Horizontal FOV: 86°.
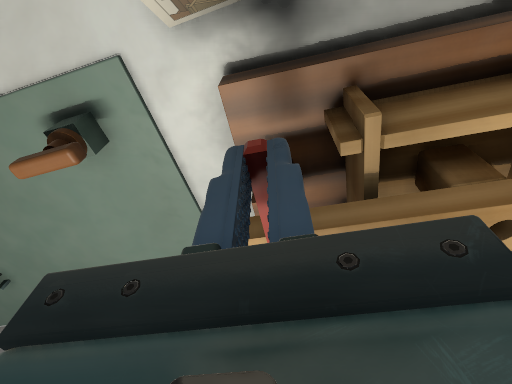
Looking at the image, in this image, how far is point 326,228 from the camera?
0.200 meters

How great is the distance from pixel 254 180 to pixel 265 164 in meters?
0.011

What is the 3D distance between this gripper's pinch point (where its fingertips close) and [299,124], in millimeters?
139

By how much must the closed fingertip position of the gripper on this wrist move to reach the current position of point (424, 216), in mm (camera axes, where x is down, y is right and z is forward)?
(36, 114, 38)

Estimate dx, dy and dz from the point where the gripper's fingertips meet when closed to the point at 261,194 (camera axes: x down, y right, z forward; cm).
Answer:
(2.0, 0.1, 0.0)

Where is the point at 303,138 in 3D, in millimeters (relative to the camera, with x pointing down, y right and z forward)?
(-55, 49, 283)

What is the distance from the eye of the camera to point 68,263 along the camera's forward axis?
0.466m

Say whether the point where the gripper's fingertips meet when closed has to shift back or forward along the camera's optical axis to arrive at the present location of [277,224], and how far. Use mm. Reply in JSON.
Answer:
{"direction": "back", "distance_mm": 60}

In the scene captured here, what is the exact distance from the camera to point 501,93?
0.217m

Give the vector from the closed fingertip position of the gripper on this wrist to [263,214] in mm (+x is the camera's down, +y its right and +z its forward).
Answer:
(32, 3, 9)

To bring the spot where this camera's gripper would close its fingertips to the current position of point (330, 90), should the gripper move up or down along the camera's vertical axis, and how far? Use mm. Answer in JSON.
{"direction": "up", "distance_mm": 75}

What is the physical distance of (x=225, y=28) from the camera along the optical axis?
263mm

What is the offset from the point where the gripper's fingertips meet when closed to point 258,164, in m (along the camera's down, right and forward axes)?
(0.005, -0.001, -0.011)

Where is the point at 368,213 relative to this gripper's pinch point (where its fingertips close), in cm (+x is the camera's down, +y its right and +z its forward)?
(3.4, 8.1, 5.1)

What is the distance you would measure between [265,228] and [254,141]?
5.5cm

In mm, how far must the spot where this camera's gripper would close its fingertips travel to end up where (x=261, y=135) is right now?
137

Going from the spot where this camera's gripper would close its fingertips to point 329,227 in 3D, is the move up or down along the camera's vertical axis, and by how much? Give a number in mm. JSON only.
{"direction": "down", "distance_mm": 44}

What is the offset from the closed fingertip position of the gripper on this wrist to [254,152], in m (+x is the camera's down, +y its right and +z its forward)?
(-0.001, -0.003, -0.015)

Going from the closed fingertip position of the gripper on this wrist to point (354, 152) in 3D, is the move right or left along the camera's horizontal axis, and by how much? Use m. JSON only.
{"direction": "right", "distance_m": 0.074}
